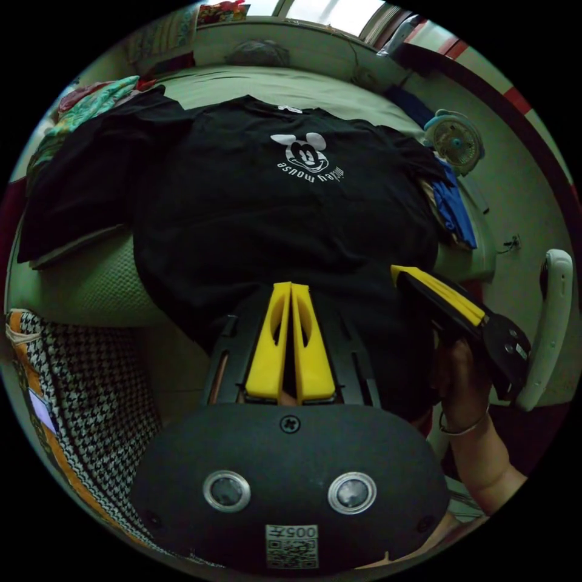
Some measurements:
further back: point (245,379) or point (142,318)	point (142,318)
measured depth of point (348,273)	0.20 m
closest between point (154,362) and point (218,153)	point (218,153)
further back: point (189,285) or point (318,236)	point (318,236)
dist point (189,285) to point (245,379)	0.14 m
